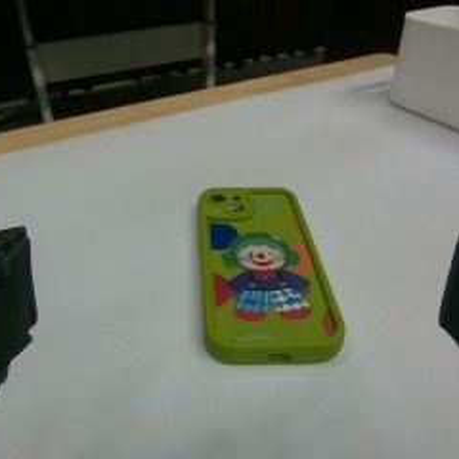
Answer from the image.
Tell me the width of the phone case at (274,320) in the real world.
7.3 cm.

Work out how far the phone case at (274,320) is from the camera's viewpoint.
22.5 cm.

